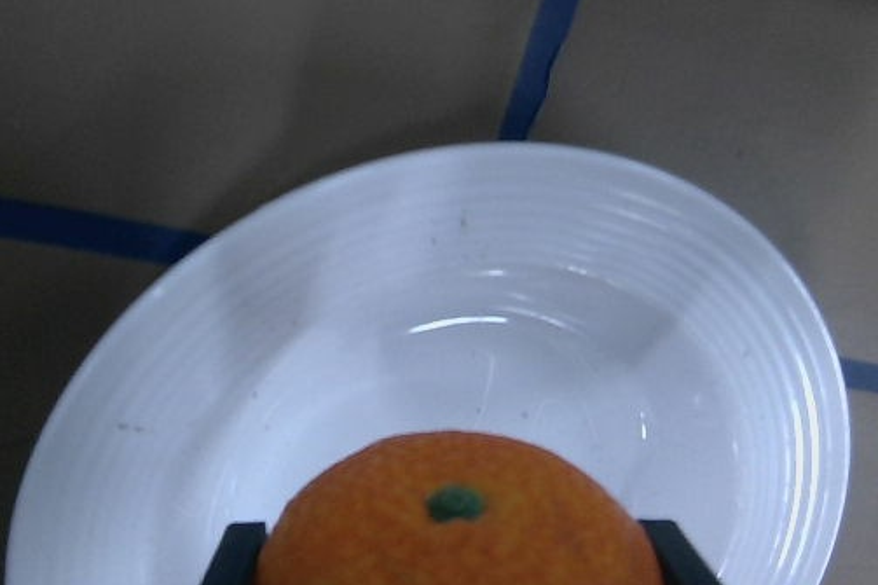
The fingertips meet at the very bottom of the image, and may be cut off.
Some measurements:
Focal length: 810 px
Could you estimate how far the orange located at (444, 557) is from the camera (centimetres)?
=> 12.3
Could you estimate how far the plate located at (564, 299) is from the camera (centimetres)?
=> 20.4
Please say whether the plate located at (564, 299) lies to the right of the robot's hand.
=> Yes.
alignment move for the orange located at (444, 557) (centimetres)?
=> 0.3 left, 1.8 up
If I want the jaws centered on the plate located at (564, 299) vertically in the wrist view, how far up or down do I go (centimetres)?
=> 4.4 up
